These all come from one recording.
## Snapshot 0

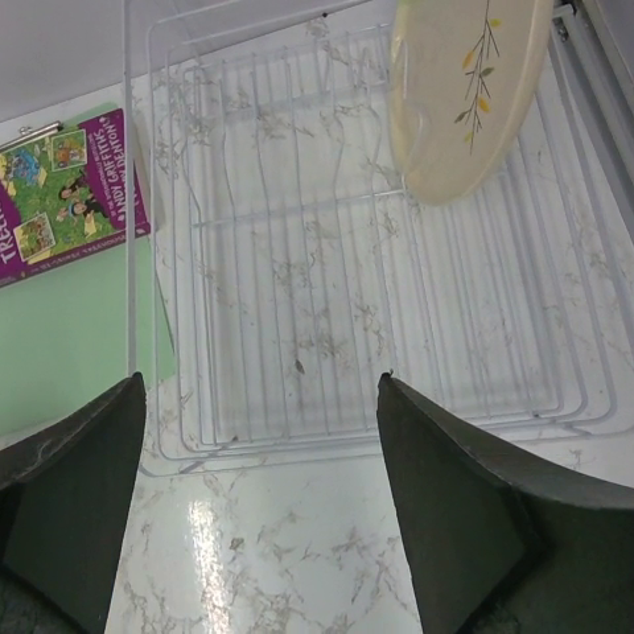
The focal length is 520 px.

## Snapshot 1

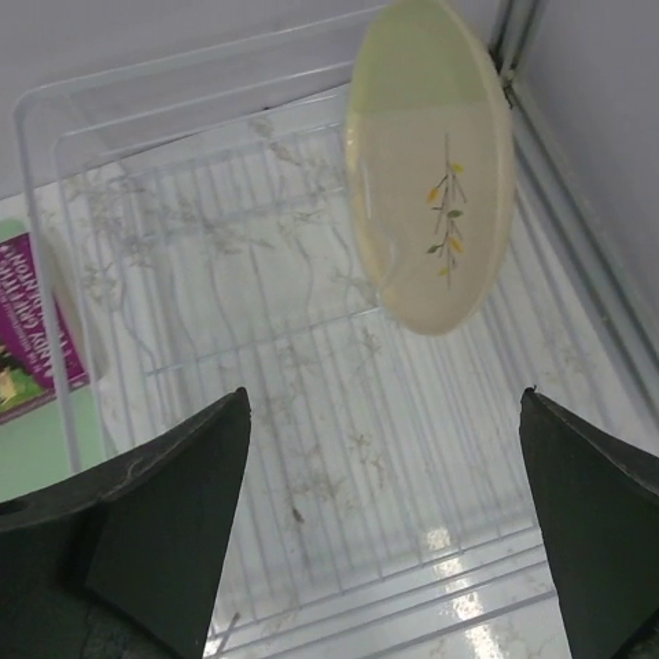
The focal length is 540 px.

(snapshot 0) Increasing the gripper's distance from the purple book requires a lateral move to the right.
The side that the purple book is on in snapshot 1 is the left.
